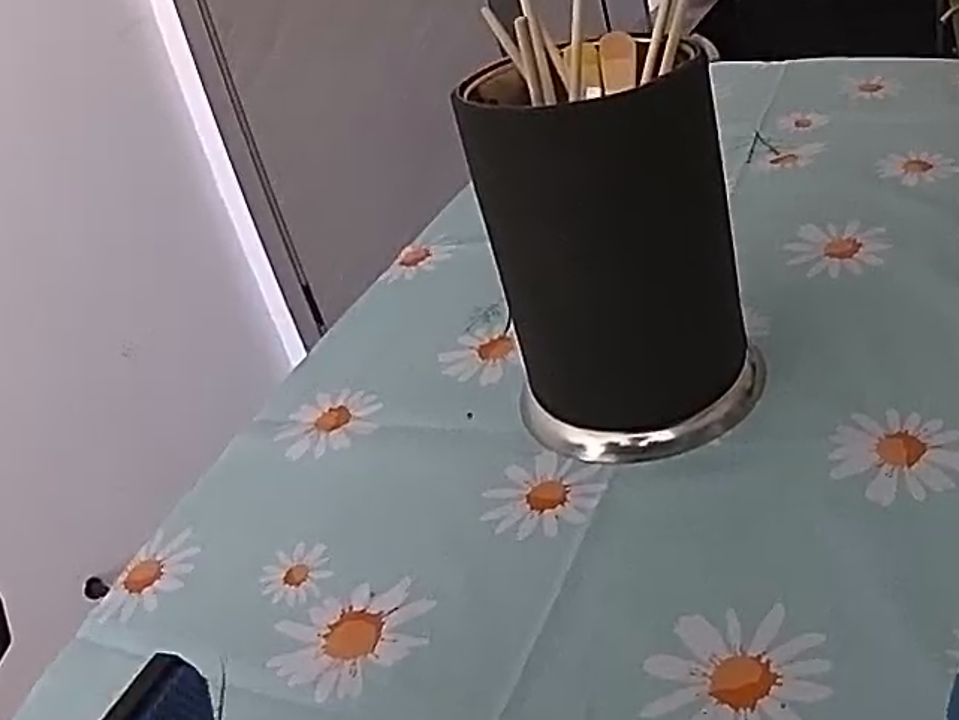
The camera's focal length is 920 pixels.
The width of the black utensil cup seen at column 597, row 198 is 9.9cm.
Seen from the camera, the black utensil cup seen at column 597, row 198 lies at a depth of 34.6cm.
